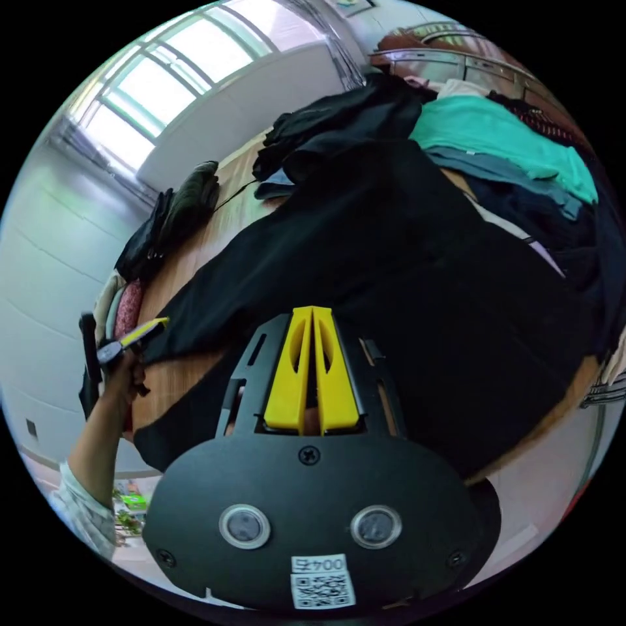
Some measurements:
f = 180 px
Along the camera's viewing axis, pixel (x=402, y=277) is 0.19 m out.
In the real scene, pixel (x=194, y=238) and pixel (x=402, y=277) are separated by 0.70 m, point to point.
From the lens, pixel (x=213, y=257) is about 0.39 m away.
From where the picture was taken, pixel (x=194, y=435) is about 0.25 m away.
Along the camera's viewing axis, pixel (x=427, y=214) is 0.20 m out.
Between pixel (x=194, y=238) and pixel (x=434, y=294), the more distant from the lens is pixel (x=194, y=238).
